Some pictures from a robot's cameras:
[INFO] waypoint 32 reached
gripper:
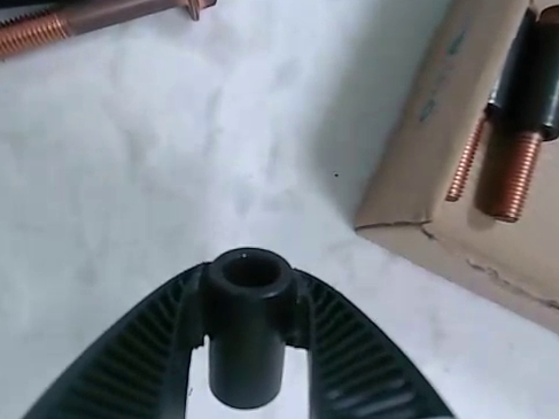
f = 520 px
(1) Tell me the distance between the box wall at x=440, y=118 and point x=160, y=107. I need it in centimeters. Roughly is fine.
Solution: 8 cm
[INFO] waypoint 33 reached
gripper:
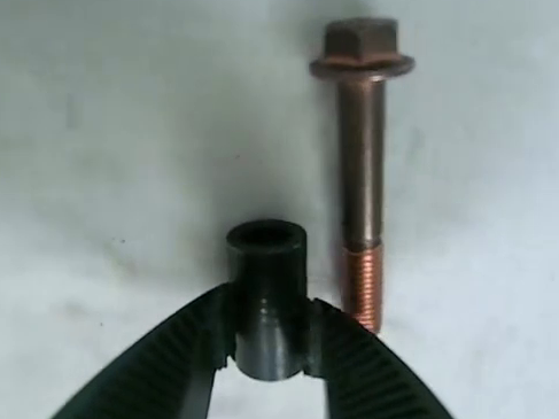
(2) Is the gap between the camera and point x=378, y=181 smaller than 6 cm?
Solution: no
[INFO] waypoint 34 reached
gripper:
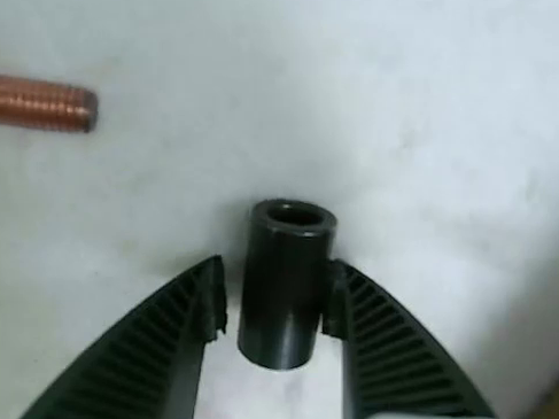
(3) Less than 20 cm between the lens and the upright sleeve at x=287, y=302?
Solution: yes
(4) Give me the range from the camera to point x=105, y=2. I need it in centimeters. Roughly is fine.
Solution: 12 cm
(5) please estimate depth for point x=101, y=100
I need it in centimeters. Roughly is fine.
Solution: 12 cm
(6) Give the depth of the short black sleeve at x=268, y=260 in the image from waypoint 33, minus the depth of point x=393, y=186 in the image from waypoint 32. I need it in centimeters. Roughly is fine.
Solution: -2 cm
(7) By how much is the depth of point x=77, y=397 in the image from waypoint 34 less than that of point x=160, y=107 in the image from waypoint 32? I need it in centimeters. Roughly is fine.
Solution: 7 cm
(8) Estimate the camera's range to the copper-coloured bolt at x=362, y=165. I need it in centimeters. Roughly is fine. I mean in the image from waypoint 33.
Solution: 13 cm
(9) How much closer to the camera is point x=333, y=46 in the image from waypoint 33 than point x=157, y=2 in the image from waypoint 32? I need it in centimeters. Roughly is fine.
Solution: 3 cm
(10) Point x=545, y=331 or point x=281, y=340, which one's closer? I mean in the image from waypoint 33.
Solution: point x=281, y=340
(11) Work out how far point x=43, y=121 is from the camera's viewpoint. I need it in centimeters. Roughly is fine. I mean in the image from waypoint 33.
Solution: 12 cm
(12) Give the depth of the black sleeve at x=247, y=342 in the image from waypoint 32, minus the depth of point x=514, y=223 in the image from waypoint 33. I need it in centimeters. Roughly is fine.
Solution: -4 cm
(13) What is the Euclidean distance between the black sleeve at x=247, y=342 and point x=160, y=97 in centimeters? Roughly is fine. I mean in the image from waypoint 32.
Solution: 8 cm
